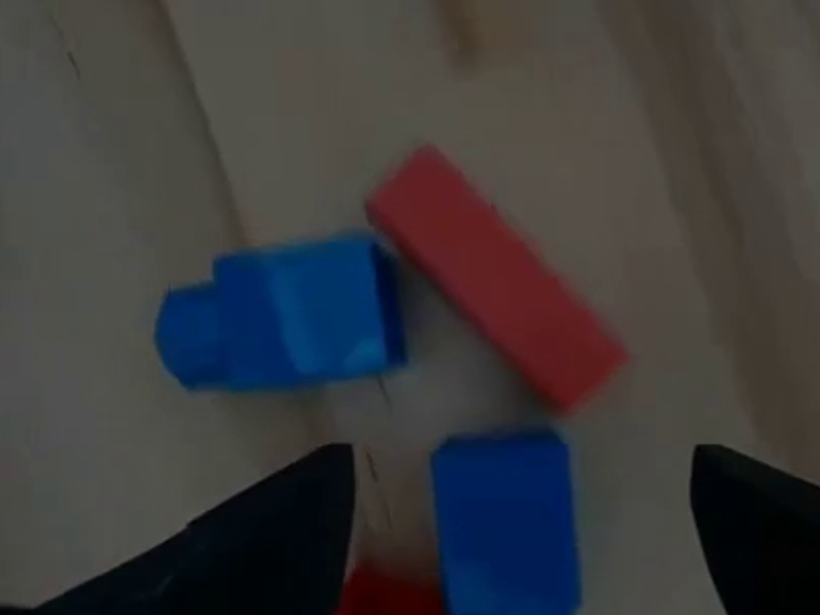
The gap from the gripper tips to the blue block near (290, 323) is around 2.9 inches.
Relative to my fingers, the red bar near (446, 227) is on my left.
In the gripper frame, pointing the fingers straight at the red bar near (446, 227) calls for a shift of 0.6 inches to the left and 1.0 inches up.
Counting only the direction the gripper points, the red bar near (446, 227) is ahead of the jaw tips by 3.0 inches.
